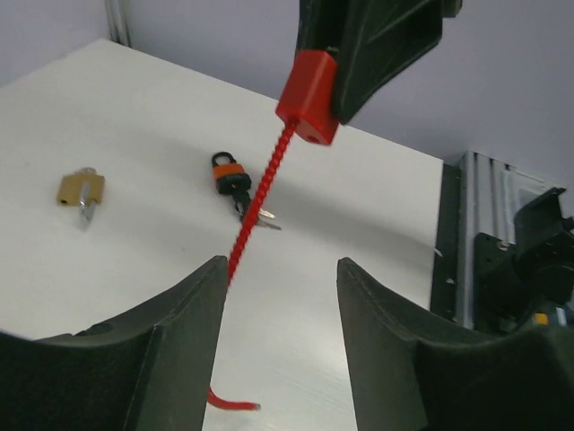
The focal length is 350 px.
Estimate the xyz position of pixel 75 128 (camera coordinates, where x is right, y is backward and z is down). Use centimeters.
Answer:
(-31.4, -50.9, -13.4)

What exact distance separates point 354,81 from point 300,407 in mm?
289

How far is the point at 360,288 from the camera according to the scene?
0.350ft

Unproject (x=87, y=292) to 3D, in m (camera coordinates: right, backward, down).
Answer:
(-0.208, -0.357, 0.074)

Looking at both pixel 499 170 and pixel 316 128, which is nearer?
pixel 316 128

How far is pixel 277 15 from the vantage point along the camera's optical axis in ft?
1.964

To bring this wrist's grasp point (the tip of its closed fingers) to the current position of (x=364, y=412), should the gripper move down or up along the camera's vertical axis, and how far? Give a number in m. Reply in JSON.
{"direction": "down", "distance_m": 0.036}

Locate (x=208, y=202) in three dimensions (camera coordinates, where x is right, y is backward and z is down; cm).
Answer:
(-10.6, -46.2, -2.3)

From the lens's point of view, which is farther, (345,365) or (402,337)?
(345,365)

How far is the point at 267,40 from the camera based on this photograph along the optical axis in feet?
2.081

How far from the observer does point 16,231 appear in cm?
38.7

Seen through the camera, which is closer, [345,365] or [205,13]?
[345,365]

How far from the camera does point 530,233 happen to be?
0.355 metres

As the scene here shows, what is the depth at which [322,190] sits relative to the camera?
0.513m

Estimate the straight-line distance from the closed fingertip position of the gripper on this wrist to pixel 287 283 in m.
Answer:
0.260

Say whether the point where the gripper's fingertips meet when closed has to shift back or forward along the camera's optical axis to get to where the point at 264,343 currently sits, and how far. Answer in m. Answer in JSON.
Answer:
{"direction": "forward", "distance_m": 0.205}

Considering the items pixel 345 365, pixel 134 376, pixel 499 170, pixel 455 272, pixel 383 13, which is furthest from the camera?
pixel 499 170

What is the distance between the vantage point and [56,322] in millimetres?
332

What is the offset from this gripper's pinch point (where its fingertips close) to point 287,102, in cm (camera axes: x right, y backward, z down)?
(0.3, -0.2, -6.9)

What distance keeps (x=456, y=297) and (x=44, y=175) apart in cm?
55.5

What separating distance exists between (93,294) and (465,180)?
58.1 cm

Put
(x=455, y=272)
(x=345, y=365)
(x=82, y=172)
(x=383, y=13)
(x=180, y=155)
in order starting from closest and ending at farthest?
(x=383, y=13) < (x=345, y=365) < (x=82, y=172) < (x=455, y=272) < (x=180, y=155)

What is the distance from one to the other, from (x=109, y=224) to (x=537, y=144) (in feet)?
2.247

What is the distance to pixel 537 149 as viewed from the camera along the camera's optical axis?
60.5 cm

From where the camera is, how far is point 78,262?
0.376m

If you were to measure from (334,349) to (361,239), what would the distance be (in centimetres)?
15.9

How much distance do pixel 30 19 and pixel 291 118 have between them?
2.071ft
